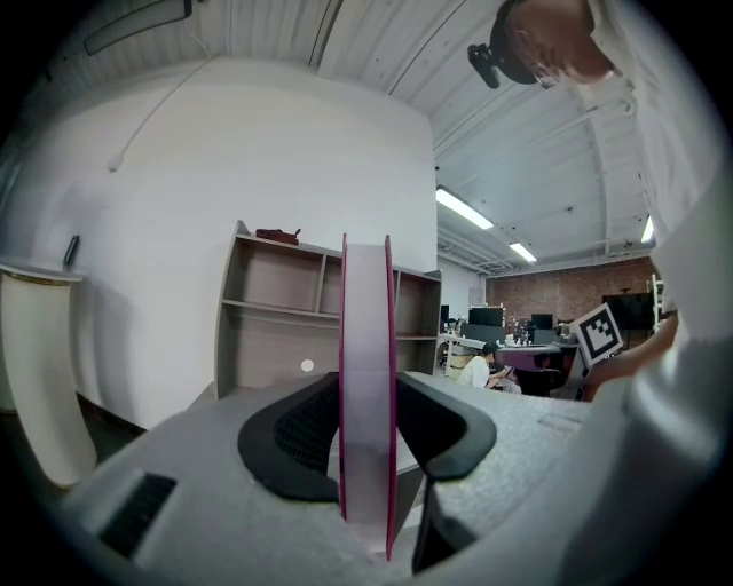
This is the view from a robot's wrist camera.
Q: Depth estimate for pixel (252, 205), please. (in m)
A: Estimated at 0.611 m.
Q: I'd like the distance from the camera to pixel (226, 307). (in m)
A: The depth is 0.482 m.
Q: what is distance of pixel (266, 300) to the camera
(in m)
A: It's 0.615 m away.
